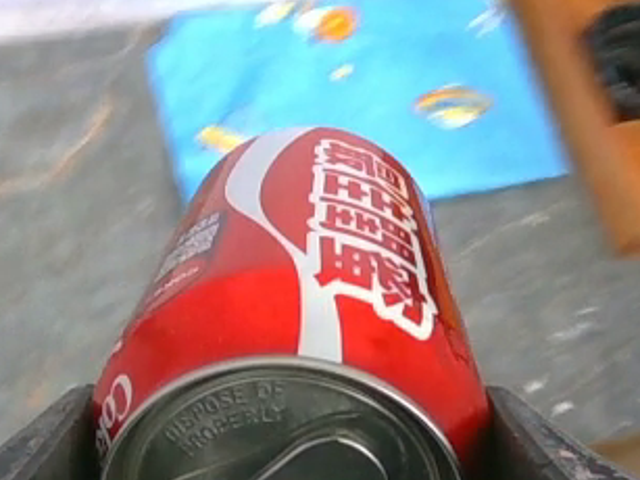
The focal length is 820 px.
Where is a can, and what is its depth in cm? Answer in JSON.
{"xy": [299, 380], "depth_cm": 10.8}
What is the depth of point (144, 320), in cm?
12.4
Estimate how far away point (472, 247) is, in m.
0.59
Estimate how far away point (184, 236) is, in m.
0.15
